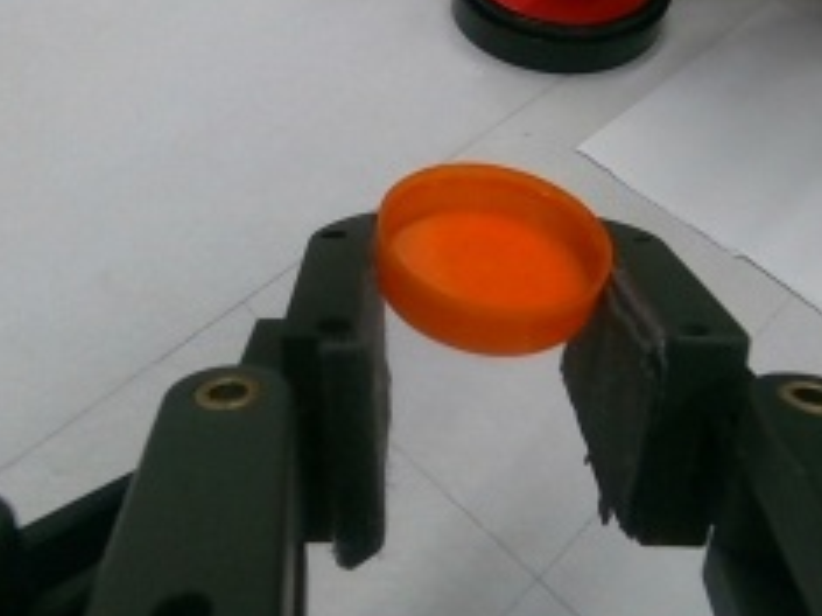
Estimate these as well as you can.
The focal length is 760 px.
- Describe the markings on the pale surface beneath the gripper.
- Thin, dark straight lines cross the pale surface, some meeting at an intersection.
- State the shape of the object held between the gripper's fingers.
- Round and shallow, with a raised rim
- Judging by the image, how wide do you think the small orange cap seen at <491, 260> is (centimeters)? A rough figure will do. Don't use digits.
- Three centimetres.
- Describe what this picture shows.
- A dark gripper holds a shallow orange cap above a pale surface marked with lines, with a white sheet and part of a red and black object in the background.
